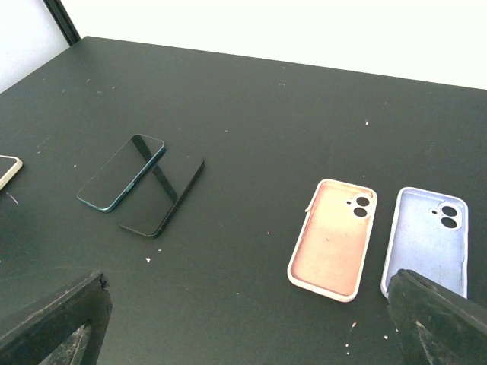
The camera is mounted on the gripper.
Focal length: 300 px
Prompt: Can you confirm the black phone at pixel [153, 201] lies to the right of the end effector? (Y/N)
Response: N.

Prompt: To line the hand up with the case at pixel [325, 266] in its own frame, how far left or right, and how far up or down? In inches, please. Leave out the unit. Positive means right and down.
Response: (4, 6)

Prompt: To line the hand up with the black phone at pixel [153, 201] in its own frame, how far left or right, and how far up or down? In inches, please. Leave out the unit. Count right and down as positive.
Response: (-5, 5)

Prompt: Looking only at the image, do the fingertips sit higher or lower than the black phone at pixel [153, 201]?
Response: Lower.

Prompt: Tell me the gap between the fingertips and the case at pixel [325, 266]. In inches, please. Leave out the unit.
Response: 10

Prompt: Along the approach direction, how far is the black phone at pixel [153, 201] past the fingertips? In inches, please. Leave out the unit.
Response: 12

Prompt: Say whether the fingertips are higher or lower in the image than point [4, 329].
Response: Higher.

